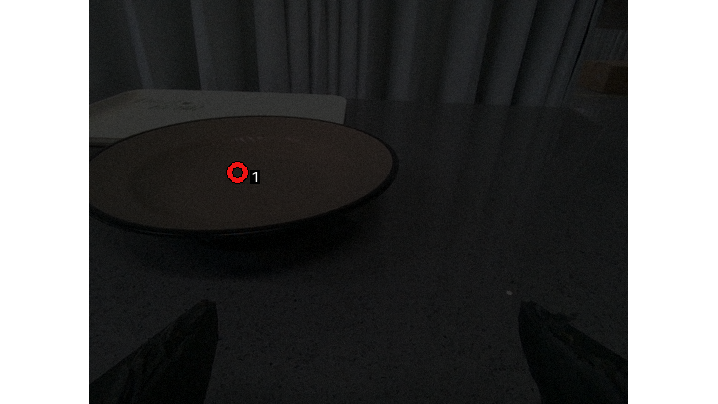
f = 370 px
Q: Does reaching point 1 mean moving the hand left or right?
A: Left.
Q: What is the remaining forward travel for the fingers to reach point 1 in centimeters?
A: About 22.9 cm.
